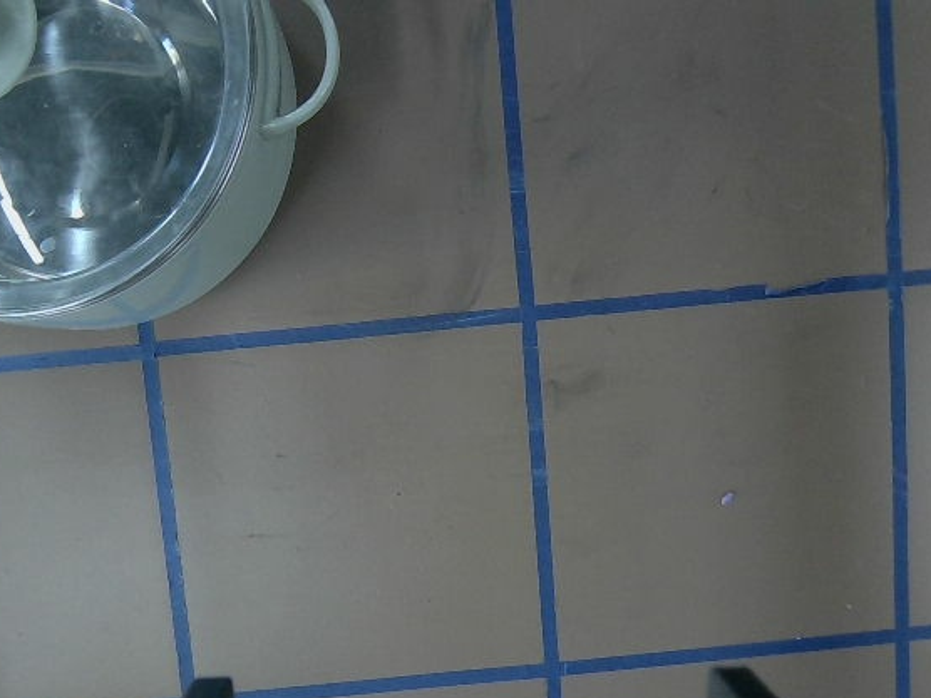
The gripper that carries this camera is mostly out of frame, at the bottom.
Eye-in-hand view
Q: Which way and how far, on each of its three axes, should the hand travel to reach the pot at (81, 158)? A rough figure will do.
A: 193 millimetres to the left, 167 millimetres up and 284 millimetres forward
